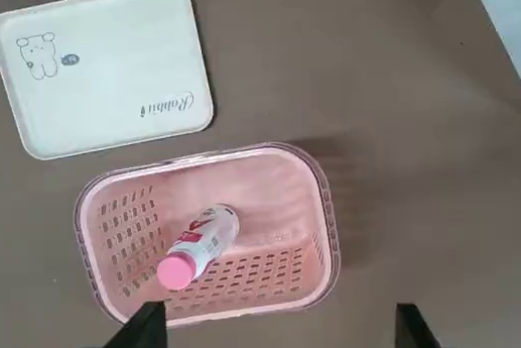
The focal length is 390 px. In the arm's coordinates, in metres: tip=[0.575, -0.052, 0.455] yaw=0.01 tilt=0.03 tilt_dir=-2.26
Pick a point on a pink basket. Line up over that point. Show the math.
Pink basket: at (280, 266)
Spot straight below the gripper: (309, 170)
Error right in the image ≈ -0.040 m
Error up in the image ≈ -0.131 m
Image right, in the arm's axes = (cos(yaw), sin(yaw)) = (cos(0.01), sin(0.01)) = (1.000, 0.010)
Image up, in the arm's axes = (-sin(yaw), cos(yaw)) = (-0.010, 1.000)
Move = error right · image right + error up · image up = -0.040 · (1.000, 0.010) + (-0.131) · (-0.010, 1.000) = (-0.039, -0.131) m
Goal = tip + move = (0.575, -0.052) + (-0.039, -0.131) = (0.536, -0.183) m
Length of the move = √((-0.039)² + (-0.131)²) = 0.137 m
Already lined up (within 0.02 m)? 0.137 ≥ 0.02, so no
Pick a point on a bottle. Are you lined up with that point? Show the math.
Bottle: at (212, 232)
Spot straight below the gripper: (309, 170)
Error right in the image ≈ -0.122 m
Error up in the image ≈ -0.064 m
Image right, in the arm's axes = (cos(yaw), sin(yaw)) = (cos(0.01), sin(0.01)) = (1.000, 0.010)
Image up, in the arm's axes = (-sin(yaw), cos(yaw)) = (-0.010, 1.000)
Move = error right · image right + error up · image up = -0.122 · (1.000, 0.010) + (-0.064) · (-0.010, 1.000) = (-0.121, -0.065) m
Goal = tip + move = (0.575, -0.052) + (-0.121, -0.065) = (0.454, -0.117) m
Length of the move = √((-0.121)² + (-0.065)²) = 0.137 m
Lined up (within 0.02 m)? 0.137 ≥ 0.02, so no
